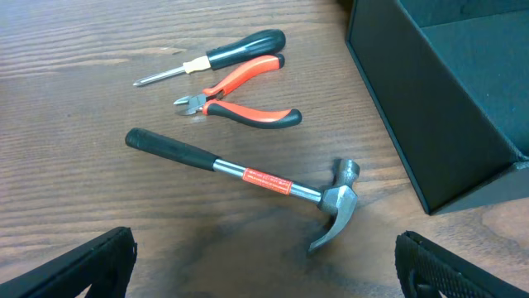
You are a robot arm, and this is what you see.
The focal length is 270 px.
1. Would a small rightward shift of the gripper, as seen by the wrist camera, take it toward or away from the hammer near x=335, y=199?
toward
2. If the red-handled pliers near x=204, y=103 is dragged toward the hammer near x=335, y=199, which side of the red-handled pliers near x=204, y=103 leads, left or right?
right
